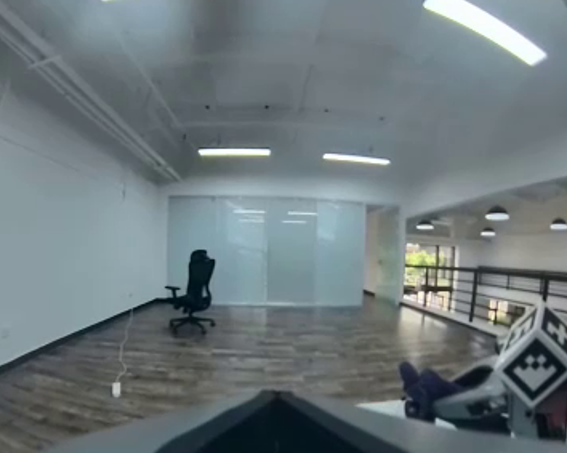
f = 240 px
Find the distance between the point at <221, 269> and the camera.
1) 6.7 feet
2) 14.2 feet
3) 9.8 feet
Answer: 2)
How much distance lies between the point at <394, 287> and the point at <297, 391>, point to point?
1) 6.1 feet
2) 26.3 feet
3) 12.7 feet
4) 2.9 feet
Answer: 3)
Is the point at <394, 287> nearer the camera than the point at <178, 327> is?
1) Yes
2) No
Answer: 2)
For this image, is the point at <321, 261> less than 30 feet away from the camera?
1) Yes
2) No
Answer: 1)
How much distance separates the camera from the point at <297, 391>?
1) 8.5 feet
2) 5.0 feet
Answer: 2)
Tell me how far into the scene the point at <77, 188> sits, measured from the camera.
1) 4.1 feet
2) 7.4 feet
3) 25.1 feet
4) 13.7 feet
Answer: 2)
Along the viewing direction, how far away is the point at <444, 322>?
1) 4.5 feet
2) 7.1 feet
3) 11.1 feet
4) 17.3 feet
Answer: 3)
